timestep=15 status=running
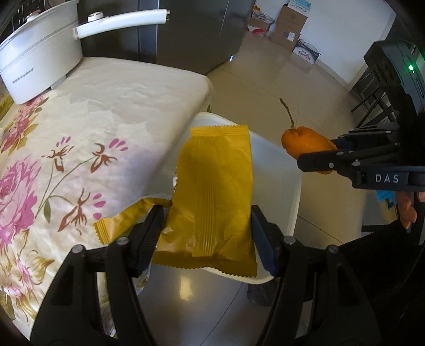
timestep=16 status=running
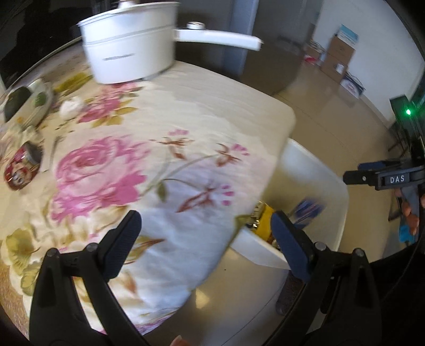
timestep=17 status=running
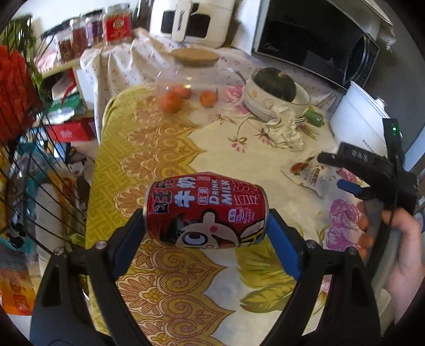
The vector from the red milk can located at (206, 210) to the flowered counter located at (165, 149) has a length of 0.173 m.
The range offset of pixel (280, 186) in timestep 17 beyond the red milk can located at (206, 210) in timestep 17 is 0.140 m.
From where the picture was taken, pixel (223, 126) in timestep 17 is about 0.304 m away.
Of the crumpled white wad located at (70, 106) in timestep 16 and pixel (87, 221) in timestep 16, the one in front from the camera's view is pixel (87, 221) in timestep 16.
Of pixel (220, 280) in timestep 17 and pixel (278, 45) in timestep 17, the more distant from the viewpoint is pixel (278, 45) in timestep 17.
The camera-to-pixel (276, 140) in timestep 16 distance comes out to 0.237 m.
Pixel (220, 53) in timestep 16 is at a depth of 0.412 m.
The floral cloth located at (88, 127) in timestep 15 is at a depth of 0.165 m.
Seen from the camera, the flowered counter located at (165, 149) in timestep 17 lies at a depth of 0.253 m.
